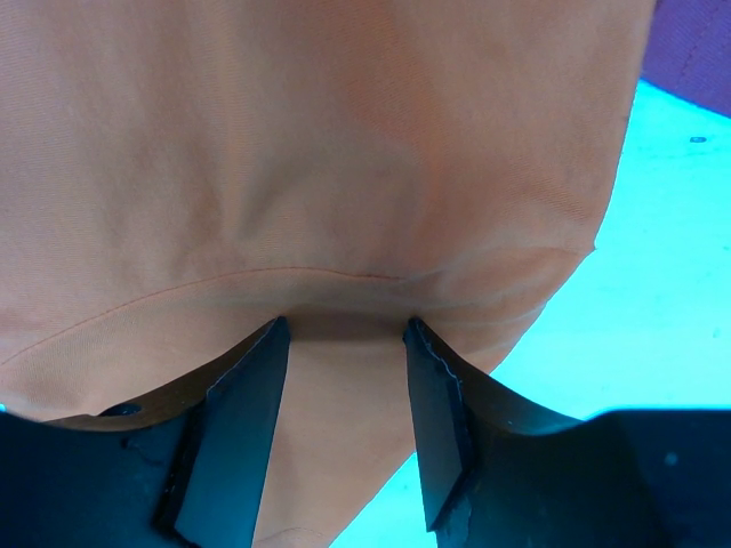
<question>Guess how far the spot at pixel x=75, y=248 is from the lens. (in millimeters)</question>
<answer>Roughly 127 mm.</answer>
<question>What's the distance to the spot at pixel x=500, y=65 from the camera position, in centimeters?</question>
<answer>Somewhere near 10.1 cm.</answer>
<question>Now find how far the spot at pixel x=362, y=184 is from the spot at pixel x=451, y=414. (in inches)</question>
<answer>approx 2.5 in</answer>
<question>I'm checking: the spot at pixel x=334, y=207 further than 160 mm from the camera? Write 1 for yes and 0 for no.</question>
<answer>0</answer>
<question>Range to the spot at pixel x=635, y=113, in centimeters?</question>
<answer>About 10.9 cm.</answer>
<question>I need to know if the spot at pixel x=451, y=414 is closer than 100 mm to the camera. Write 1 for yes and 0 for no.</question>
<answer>1</answer>
